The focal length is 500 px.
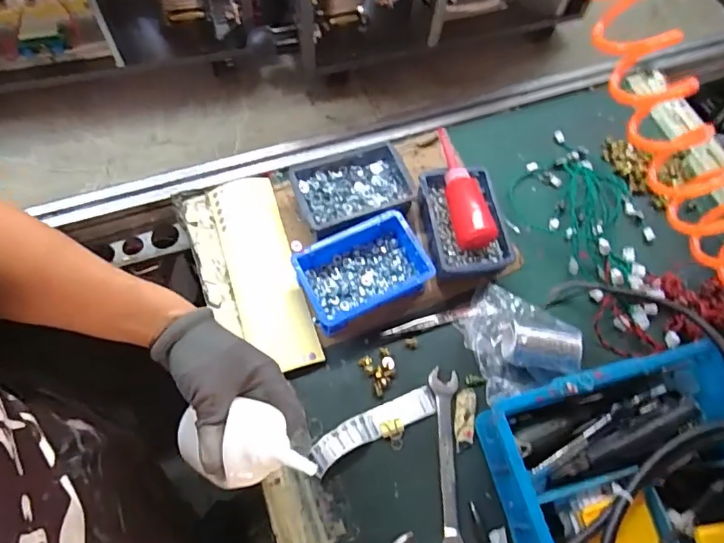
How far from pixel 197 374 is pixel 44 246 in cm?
13.8

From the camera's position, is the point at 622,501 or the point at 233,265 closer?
the point at 622,501

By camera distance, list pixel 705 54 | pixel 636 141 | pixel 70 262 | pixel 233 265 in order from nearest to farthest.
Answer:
pixel 70 262, pixel 636 141, pixel 233 265, pixel 705 54

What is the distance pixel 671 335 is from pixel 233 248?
0.545 m

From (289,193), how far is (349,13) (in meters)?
0.315

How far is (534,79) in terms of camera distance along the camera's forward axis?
815 mm

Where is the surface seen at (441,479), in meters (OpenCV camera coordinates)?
(0.085, 0.223, 0.540)

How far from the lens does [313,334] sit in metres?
0.591

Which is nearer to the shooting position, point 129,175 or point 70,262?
point 70,262

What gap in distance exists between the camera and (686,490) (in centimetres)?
54.5

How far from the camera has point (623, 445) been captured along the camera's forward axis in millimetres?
509

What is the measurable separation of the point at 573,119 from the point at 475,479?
536mm

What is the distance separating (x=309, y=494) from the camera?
0.532m

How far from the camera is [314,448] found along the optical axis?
21.41 inches

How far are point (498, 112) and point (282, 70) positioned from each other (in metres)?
0.336

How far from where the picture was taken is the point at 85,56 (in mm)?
728

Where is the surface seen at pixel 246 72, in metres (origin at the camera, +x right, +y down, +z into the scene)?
(-0.178, -0.308, 0.778)

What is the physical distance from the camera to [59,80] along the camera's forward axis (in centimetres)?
70.7

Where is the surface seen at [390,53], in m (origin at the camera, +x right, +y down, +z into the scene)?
(0.043, -0.327, 0.755)

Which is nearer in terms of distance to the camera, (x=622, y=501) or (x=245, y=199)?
(x=622, y=501)

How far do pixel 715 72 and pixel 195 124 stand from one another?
93.7cm

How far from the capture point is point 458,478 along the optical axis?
551mm

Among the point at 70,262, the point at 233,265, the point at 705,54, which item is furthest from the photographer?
the point at 705,54
